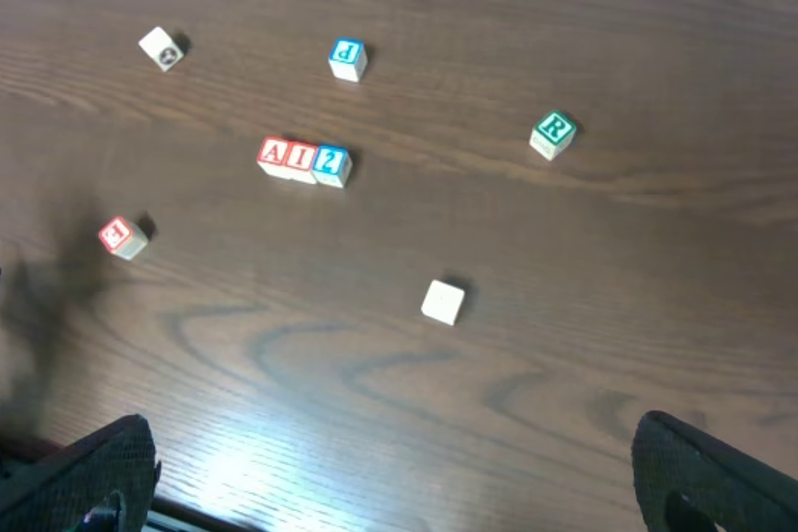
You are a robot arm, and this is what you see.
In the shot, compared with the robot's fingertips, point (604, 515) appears lower.
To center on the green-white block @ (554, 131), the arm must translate right.
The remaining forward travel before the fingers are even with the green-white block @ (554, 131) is 0.41 metres.
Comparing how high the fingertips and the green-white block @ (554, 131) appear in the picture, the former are lower.
